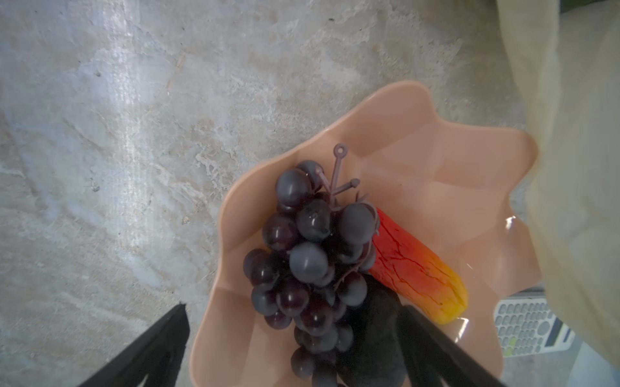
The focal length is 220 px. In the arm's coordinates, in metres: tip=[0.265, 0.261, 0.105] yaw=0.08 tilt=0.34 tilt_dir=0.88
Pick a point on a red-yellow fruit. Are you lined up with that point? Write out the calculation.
Red-yellow fruit: pixel (416, 271)
Going straight down, the gripper lands at: (283, 294)
Offset right in the picture ≈ 0.105 m
Offset up in the picture ≈ -0.018 m (measured in the arm's xy plane; from this camera angle, the point appears above the landing spot)
Picture right, in the arm's axes = (cos(yaw), sin(yaw)) = (cos(0.08), sin(0.08)) = (0.997, 0.080)
Picture up, in the arm's axes = (-sin(yaw), cos(yaw)) = (-0.080, 0.997)
Move = offset right · picture right + offset up · picture up = 0.105 · (0.997, 0.080) + (-0.018) · (-0.080, 0.997) = (0.106, -0.010) m
Goal = tip + move = (0.265, 0.261) + (0.106, -0.010) = (0.371, 0.251) m
Length of the move = √(0.106² + (-0.010)²) = 0.106 m
Lined up (within 0.02 m)? 0.106 ≥ 0.02, so no
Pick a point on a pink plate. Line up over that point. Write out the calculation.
Pink plate: pixel (419, 151)
Going straight down, the gripper lands at: (283, 294)
Offset right in the picture ≈ 0.105 m
Offset up in the picture ≈ 0.064 m
Picture right, in the arm's axes = (cos(yaw), sin(yaw)) = (cos(0.08), sin(0.08)) = (0.997, 0.080)
Picture up, in the arm's axes = (-sin(yaw), cos(yaw)) = (-0.080, 0.997)
Move = offset right · picture right + offset up · picture up = 0.105 · (0.997, 0.080) + 0.064 · (-0.080, 0.997) = (0.100, 0.072) m
Goal = tip + move = (0.265, 0.261) + (0.100, 0.072) = (0.365, 0.333) m
Length of the move = √(0.100² + 0.072²) = 0.123 m
Lined up before moving (within 0.02 m)? 0.123 ≥ 0.02, so no
